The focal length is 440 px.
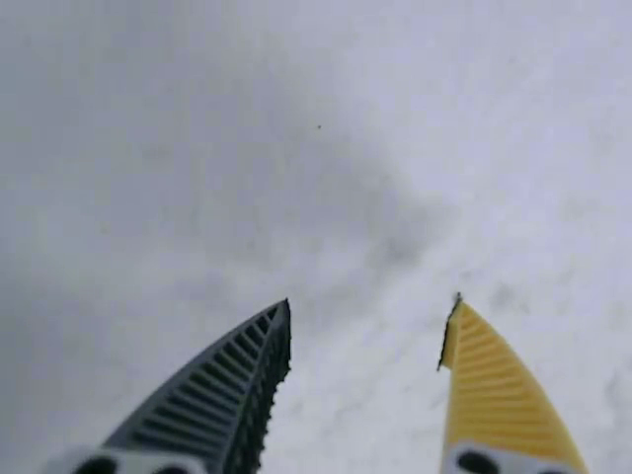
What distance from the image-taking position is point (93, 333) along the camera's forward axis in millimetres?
132

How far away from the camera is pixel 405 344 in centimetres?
14.1

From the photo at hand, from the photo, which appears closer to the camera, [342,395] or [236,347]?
[236,347]

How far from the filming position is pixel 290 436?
0.459 ft

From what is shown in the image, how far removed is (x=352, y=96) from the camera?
0.437 ft

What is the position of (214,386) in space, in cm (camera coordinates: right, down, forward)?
(-2.1, 3.0, 9.2)

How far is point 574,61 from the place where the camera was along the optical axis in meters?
0.138

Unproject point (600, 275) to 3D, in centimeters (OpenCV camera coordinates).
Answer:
(9.2, 1.2, 14.4)

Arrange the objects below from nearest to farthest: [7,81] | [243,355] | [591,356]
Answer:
[243,355] < [7,81] < [591,356]

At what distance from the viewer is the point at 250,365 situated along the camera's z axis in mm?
100

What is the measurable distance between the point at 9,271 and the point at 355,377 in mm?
107

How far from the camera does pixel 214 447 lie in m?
0.079

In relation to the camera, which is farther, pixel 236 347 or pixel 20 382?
pixel 20 382

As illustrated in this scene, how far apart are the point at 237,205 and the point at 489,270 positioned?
0.265ft

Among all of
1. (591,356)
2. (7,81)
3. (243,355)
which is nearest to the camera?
(243,355)

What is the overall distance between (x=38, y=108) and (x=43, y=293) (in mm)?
53

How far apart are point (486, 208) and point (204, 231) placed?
0.284 feet

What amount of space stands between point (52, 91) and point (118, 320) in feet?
0.223

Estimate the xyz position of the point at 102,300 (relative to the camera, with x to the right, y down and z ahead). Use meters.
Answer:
(-0.063, 0.018, 0.132)

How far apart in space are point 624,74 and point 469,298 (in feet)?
0.282

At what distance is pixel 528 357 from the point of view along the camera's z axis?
145mm

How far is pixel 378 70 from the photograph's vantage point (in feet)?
0.437

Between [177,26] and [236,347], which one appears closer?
[236,347]
